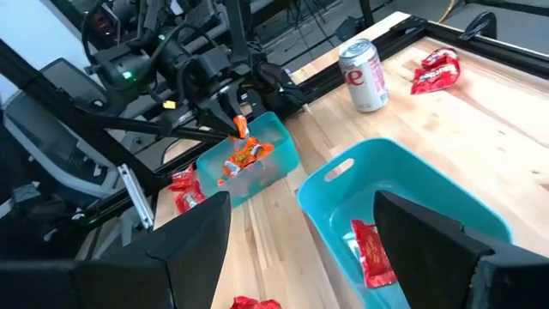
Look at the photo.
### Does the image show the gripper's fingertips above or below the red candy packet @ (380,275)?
above

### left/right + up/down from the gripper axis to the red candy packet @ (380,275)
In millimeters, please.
105 right; 188 down

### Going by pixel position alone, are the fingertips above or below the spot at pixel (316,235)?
above

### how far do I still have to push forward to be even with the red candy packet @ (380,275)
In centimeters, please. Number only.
15.4

